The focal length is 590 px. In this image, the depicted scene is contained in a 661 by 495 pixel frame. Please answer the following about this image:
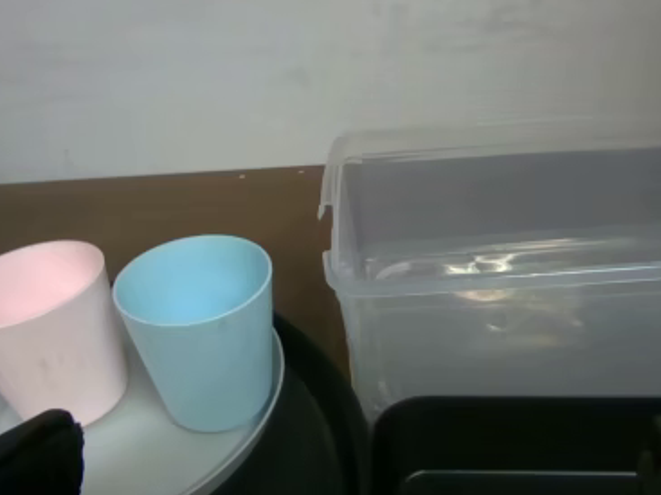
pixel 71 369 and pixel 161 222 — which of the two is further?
pixel 161 222

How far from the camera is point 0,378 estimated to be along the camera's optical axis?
0.30 meters

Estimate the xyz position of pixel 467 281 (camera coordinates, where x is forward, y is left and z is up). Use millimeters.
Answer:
(241, -57, -14)

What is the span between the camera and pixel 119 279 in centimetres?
28.6

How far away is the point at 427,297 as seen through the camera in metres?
0.25

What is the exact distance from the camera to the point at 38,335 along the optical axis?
282mm

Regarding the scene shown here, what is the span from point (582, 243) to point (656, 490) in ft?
1.24

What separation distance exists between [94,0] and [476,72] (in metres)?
0.38

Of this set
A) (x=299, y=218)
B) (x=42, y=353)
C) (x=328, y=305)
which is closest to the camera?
(x=42, y=353)

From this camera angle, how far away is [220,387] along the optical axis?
0.969 ft

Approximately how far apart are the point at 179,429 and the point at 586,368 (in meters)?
0.21

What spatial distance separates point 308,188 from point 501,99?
0.21 meters

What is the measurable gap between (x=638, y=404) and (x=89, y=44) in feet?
1.87

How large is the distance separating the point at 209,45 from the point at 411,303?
1.388 ft

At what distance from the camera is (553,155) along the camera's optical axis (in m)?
0.40

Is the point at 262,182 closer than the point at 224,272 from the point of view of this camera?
No

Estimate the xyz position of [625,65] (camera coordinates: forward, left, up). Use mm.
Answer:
(553, -290, 179)

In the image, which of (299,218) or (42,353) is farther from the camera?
(299,218)

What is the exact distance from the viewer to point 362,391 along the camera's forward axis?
0.30 meters

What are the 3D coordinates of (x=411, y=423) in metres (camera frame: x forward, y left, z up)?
(0.274, -0.038, -0.082)

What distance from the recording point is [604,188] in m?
0.41

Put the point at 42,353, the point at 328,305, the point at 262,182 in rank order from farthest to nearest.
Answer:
the point at 262,182
the point at 328,305
the point at 42,353

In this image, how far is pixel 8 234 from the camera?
22.26 inches
